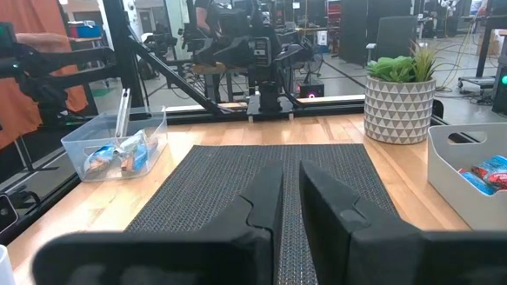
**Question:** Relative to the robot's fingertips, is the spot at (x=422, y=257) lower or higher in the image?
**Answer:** Lower.

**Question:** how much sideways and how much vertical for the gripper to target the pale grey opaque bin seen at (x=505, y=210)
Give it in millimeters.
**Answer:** 226 mm right, 119 mm down.

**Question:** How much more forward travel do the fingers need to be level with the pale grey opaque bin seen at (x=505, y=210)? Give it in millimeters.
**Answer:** About 135 mm.

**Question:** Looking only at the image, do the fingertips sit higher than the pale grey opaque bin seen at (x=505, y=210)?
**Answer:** Yes.

